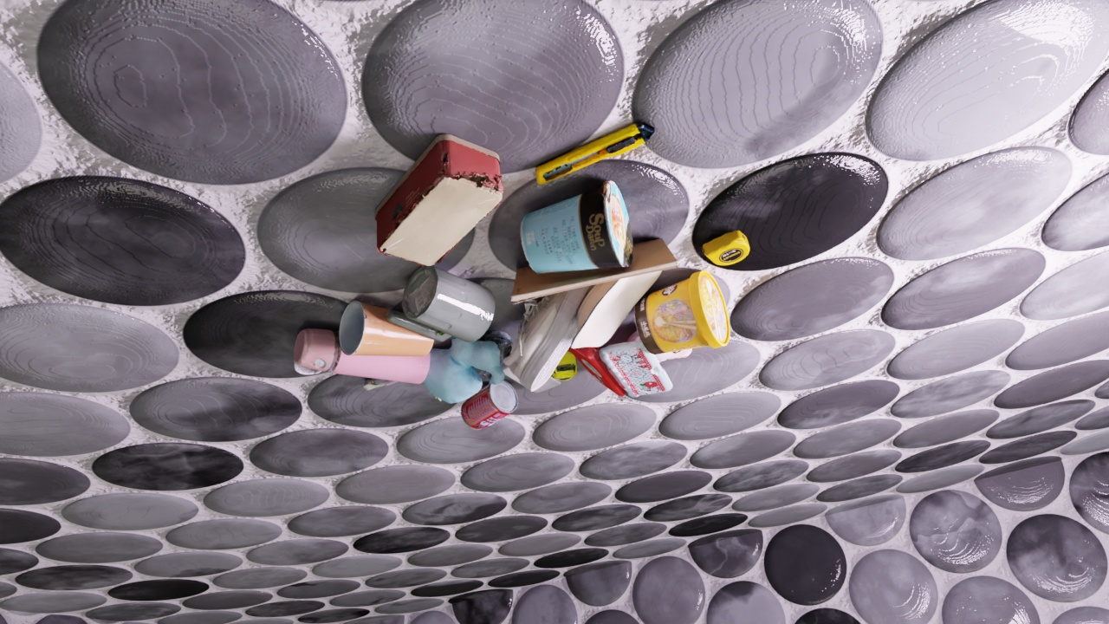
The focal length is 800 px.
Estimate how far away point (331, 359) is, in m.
1.19
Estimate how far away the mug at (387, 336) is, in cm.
116.4
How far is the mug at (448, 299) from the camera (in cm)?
111.4
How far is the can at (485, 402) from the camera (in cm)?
145.0
